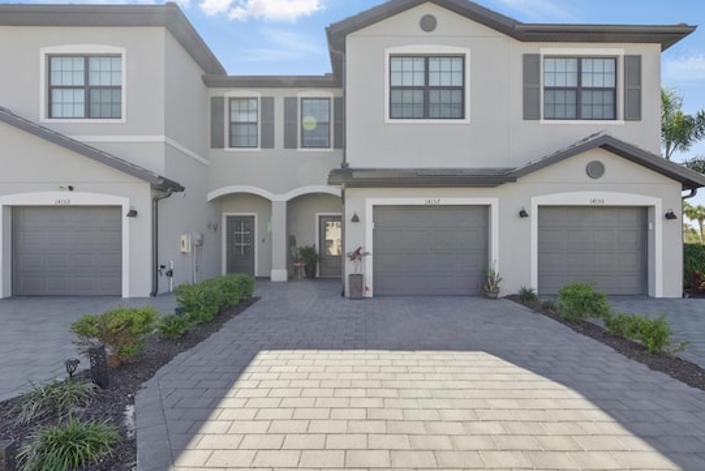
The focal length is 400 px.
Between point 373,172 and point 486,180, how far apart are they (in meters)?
2.86

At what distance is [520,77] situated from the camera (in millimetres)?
10941

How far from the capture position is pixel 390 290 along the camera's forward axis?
10658 mm

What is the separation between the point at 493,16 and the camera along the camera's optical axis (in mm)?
10584

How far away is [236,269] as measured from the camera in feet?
51.0

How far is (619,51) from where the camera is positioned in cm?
1097

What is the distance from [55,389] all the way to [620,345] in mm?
7181

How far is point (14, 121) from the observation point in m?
10.2

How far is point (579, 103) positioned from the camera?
36.4 feet

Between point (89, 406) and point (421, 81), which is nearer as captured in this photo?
point (89, 406)

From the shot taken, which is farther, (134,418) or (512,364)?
(512,364)

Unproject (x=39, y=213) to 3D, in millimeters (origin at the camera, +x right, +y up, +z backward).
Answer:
(-8143, 567, -10755)

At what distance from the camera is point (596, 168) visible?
1034 cm

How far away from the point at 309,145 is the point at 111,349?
416 inches

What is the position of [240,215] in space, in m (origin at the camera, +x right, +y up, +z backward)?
(-4.25, 0.73, -15.49)

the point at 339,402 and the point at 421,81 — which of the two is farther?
the point at 421,81

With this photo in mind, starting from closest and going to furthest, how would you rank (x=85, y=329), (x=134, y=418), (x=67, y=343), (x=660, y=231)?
(x=134, y=418), (x=85, y=329), (x=67, y=343), (x=660, y=231)

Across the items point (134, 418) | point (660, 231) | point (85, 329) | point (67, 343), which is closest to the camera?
point (134, 418)

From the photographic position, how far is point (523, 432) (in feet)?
11.1

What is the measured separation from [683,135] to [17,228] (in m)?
20.3

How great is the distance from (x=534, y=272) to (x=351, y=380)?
24.8 ft

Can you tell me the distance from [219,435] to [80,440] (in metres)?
1.00

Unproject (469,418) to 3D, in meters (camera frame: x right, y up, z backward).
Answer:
(1.09, -1.69, -3.66)
